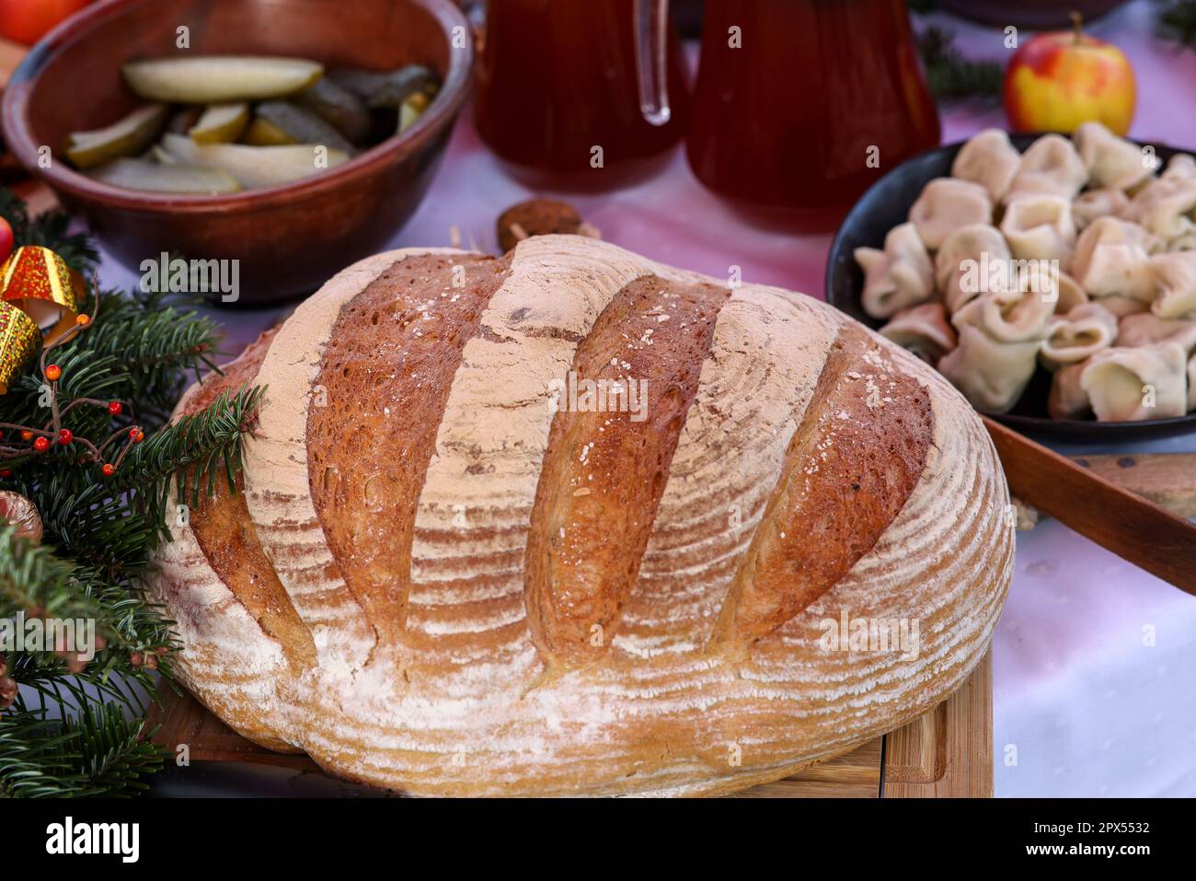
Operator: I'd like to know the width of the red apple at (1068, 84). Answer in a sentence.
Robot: It measures about 6.7 centimetres.
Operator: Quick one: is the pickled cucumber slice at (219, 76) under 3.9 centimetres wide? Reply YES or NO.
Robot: YES
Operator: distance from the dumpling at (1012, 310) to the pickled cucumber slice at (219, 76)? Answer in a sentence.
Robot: The distance is about 40.6 centimetres.
